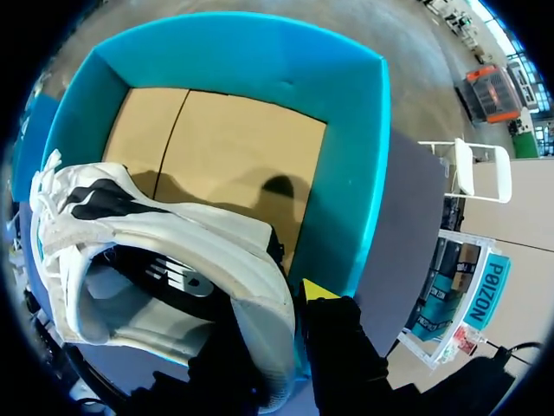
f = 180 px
Out of point (149, 176) and point (396, 83), the one further from the camera is point (396, 83).
For point (425, 141) versus point (234, 210), the deeper object is point (425, 141).
From the lens, point (328, 272) is about 5.5 inches away.
The scene depth at point (205, 127) is 8.1 inches.
The camera is separated from point (338, 226) by 5.7 inches.
The distance from point (149, 176) to point (205, 127) is 4.1 inches.
Taking depth into account, point (338, 226) and point (425, 141) are 67.9 inches apart.
The straight-line distance between point (234, 210) and point (328, 272) is 5.6 inches.
